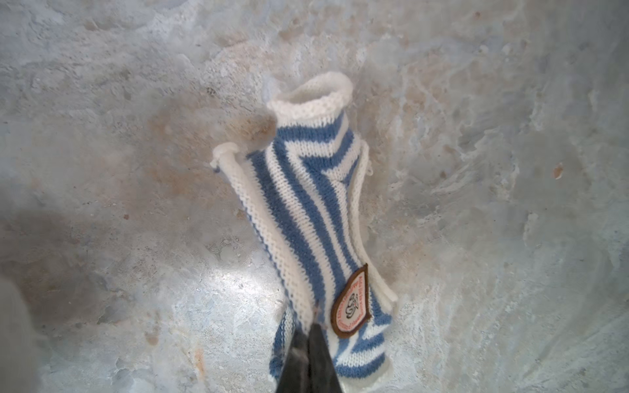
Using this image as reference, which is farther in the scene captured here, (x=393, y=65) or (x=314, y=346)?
(x=393, y=65)

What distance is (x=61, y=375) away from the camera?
0.605 ft

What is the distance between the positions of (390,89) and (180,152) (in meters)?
0.157

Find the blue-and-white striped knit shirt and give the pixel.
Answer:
[306,211]

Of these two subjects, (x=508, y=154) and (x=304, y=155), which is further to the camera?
(x=508, y=154)

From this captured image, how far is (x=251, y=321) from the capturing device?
7.08 inches

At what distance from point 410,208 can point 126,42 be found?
229 millimetres

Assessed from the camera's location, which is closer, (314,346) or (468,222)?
(314,346)

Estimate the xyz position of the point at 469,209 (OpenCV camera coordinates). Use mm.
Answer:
(128, -2, 170)

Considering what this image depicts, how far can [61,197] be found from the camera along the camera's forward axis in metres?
0.164

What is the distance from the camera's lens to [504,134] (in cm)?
16.2

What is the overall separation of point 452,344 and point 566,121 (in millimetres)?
180

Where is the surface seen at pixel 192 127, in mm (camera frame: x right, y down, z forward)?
(-80, -57, 159)

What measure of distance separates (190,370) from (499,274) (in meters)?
0.265

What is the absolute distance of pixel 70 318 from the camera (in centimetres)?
17.8

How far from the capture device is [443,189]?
0.548 feet

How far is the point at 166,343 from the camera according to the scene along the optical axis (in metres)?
0.182

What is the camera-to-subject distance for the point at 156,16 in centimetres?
14.9
